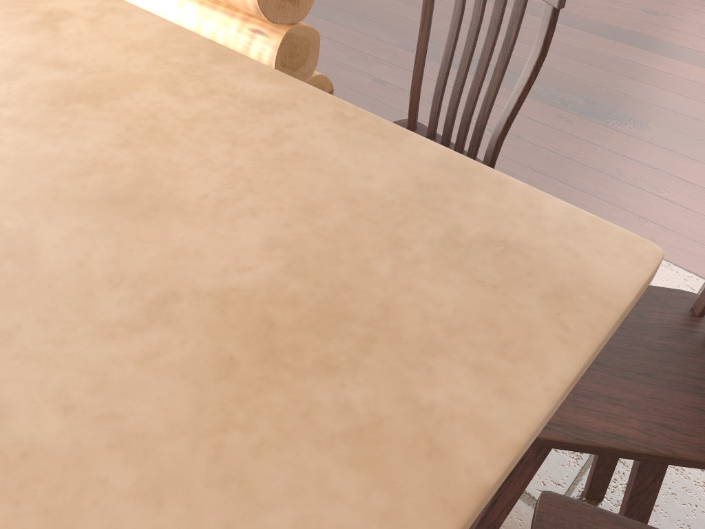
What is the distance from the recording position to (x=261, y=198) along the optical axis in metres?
0.83

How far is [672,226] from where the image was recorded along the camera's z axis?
8.67ft

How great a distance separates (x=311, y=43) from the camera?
3.18 metres

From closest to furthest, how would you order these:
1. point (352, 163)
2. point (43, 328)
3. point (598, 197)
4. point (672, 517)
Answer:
point (43, 328) → point (352, 163) → point (672, 517) → point (598, 197)

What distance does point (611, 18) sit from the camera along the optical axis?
411cm

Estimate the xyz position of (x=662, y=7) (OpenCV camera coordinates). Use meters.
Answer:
(2.14, -1.77, 4.22)

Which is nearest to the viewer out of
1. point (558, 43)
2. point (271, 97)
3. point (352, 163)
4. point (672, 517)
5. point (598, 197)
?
point (352, 163)

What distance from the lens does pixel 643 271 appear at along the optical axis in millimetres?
725

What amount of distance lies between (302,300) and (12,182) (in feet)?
1.58

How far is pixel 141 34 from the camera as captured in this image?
1.19 metres

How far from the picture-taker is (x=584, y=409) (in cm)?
105

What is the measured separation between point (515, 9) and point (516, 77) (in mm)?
2390

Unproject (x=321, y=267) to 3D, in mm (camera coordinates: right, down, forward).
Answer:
(-38, 4, 736)

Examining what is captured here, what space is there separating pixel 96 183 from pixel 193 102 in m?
0.23

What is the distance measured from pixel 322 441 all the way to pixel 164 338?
0.71ft

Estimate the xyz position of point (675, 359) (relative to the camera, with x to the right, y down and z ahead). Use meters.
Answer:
(0.59, 0.17, 1.12)

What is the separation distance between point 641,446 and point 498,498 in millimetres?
418

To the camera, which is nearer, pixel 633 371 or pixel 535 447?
pixel 633 371

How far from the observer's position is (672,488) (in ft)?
6.00

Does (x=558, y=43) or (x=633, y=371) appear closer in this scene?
(x=633, y=371)

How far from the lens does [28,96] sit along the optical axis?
1.03m

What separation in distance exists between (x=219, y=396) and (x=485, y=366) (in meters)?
0.27

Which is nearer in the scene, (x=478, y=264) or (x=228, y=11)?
(x=478, y=264)
